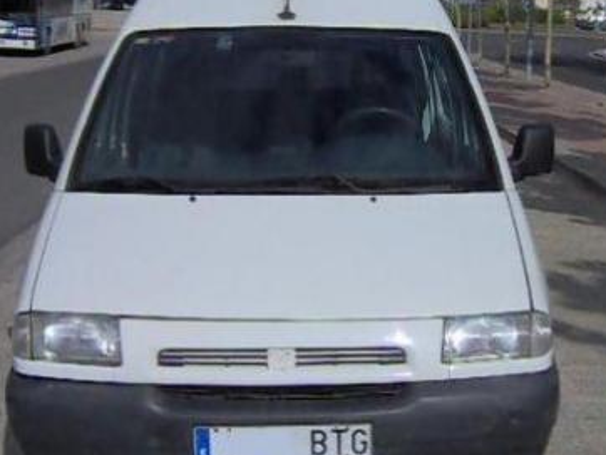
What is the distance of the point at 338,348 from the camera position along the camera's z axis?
4.32 meters

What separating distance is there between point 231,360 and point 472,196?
1.29 m

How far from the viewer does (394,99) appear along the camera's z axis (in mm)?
5676

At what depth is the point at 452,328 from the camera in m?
4.41

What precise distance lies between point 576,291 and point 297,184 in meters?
4.26

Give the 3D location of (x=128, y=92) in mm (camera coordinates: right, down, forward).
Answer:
(-712, -548, 5655)

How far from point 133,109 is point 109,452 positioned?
1707 mm

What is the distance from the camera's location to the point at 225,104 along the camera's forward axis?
220 inches

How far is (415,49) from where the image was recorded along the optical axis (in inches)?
230

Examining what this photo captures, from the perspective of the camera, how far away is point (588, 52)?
200ft

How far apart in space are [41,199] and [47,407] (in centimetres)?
934

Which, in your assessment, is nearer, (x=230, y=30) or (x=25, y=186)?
(x=230, y=30)

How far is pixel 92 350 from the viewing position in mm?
4411

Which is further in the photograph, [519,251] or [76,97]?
[76,97]

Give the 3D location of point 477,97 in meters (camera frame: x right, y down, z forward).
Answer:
(0.71, -0.53, 5.62)

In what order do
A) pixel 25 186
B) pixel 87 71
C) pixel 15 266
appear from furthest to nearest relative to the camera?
pixel 87 71, pixel 25 186, pixel 15 266

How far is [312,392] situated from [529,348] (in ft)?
2.45

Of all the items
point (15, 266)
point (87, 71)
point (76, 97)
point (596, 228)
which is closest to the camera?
point (15, 266)

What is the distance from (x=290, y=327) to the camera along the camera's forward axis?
434 cm

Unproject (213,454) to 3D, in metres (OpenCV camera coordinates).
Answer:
(-0.28, 0.70, 4.30)

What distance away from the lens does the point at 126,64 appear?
5.74 meters

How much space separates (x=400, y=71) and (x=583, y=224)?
21.6 feet

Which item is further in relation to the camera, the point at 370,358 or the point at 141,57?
the point at 141,57
